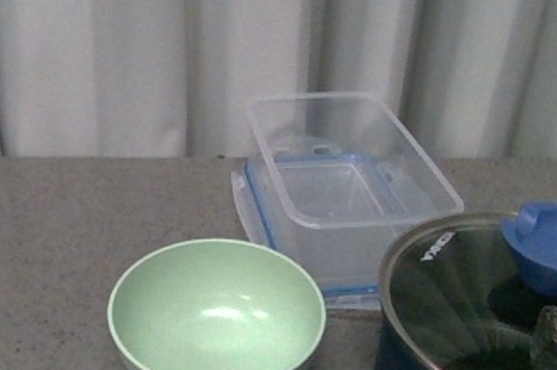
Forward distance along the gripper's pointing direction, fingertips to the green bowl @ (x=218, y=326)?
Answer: 0.279 m ahead.
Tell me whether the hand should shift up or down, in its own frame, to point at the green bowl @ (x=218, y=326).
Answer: Move down.
